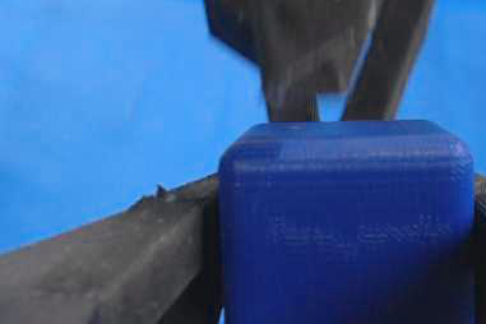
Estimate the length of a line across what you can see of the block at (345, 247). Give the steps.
Physical size ≈ 4.2 cm
Opposite edges: (221, 249), (466, 246)
Apparent size = √((466 − 221)² + (249 − 246)²) = 245 px
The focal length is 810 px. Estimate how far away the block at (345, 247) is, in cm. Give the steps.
Depth = focal length × physical size ÷ apparent size = 810 × 4.2 ÷ 245 = 13.9 cm
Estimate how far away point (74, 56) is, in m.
0.545
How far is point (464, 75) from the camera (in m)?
0.555
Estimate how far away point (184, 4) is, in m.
0.584
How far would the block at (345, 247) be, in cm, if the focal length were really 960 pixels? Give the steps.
Depth = focal length × physical size ÷ apparent size = 960 × 4.2 ÷ 245 = 16.5 cm
